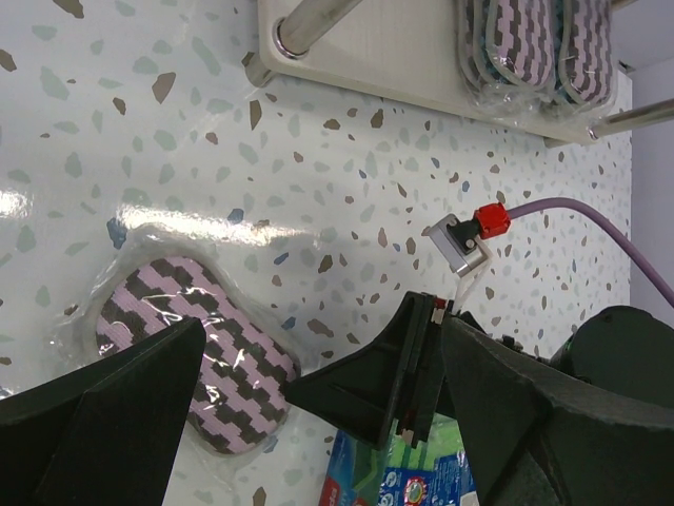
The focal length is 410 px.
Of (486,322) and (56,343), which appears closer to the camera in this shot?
(56,343)

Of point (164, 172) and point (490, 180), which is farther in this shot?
point (490, 180)

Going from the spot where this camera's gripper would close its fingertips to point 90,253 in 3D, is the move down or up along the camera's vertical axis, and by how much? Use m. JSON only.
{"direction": "up", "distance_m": 0.026}

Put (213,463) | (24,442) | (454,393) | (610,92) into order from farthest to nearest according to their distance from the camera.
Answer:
1. (610,92)
2. (213,463)
3. (454,393)
4. (24,442)

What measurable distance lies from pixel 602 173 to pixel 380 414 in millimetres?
665

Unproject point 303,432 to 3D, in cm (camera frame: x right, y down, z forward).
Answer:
(-3.6, 15.9, 36.9)

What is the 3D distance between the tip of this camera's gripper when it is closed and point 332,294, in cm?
24.2

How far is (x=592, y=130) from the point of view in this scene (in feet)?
1.796

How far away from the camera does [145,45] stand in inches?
11.91

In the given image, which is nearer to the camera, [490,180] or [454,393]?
[454,393]

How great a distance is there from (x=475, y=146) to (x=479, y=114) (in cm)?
9.8

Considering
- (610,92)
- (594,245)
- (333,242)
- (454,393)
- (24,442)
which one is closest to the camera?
(24,442)

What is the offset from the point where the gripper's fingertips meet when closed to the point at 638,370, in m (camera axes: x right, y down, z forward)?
(0.140, 0.026, 0.033)

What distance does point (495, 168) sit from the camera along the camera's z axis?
0.536 m

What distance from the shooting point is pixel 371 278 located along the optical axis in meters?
0.417

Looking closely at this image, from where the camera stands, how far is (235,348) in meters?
0.279

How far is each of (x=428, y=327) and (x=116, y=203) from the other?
0.759 ft

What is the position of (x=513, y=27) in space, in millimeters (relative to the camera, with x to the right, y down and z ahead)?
(151, -203, 361)

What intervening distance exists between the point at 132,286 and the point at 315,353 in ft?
0.555

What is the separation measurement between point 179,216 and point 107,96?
0.096 metres

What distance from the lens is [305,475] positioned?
0.369 meters

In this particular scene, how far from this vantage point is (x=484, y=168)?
1.721 feet

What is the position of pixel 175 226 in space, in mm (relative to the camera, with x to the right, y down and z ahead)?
(-128, -23, 312)

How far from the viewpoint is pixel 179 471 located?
30.9 centimetres

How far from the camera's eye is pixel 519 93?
38.2 cm

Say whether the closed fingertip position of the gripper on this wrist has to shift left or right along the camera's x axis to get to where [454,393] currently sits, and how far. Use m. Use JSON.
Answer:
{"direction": "right", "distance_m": 0.044}

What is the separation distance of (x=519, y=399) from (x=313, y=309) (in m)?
0.301
